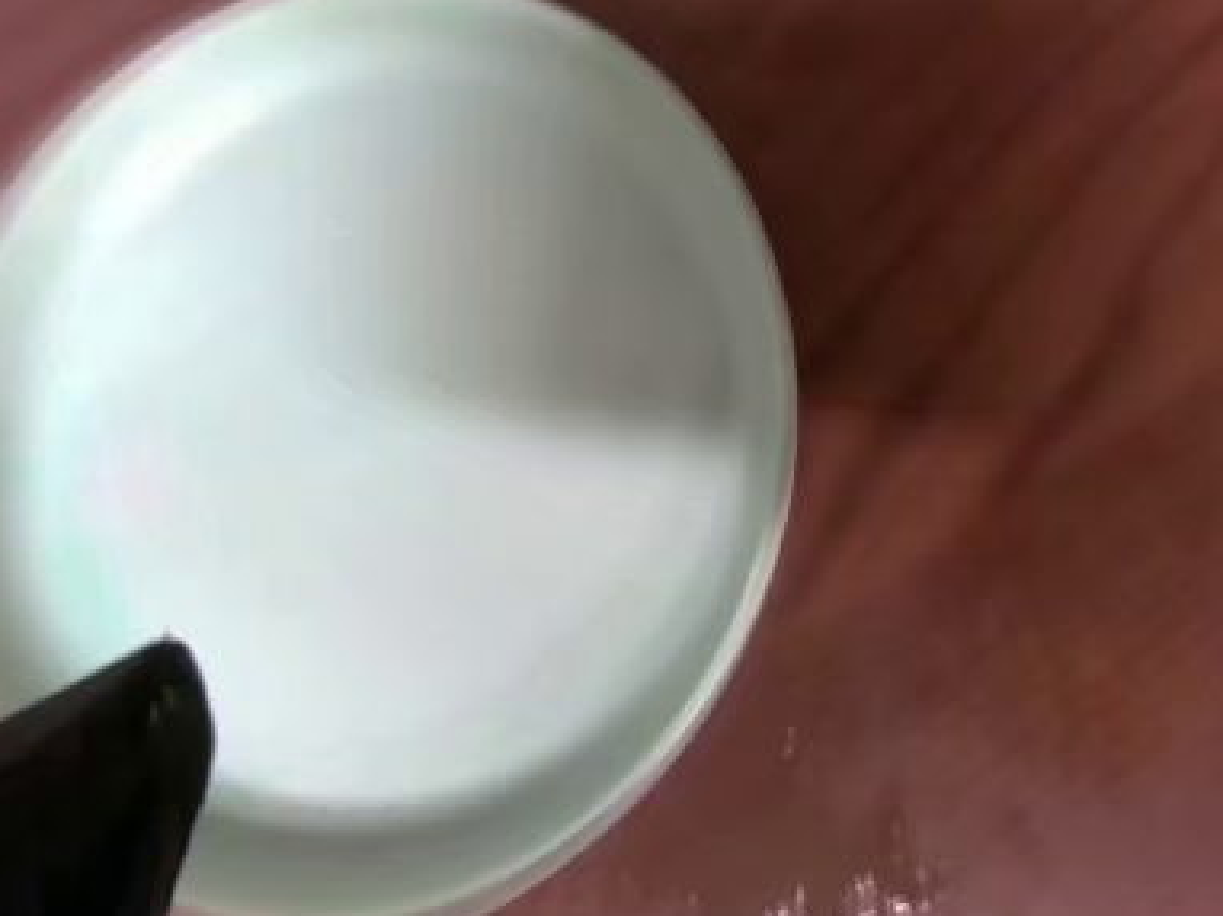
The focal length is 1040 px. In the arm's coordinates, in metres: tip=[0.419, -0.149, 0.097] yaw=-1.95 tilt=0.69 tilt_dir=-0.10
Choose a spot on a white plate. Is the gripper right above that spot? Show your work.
White plate: at (350, 424)
Going straight down, the gripper lands at: (827, 661)
Error right in the image ≈ -0.101 m
Error up in the image ≈ 0.047 m
Image right, in the arm's axes = (cos(yaw), sin(yaw)) = (cos(-1.95), sin(-1.95)) = (-0.370, -0.929)
Image up, in the arm's axes = (-sin(yaw), cos(yaw)) = (0.929, -0.370)
Move = error right * image right + error up * image up = -0.101 * (-0.370, -0.929) + 0.047 * (0.929, -0.370) = (0.081, 0.076) m
Target = tip + move = (0.419, -0.149) + (0.081, 0.076) = (0.500, -0.073) m
Distance to move = sqrt(0.081^2 + 0.076^2) = 0.111 m
Lined up (within 0.02 m)? 0.111 >= 0.02, so no
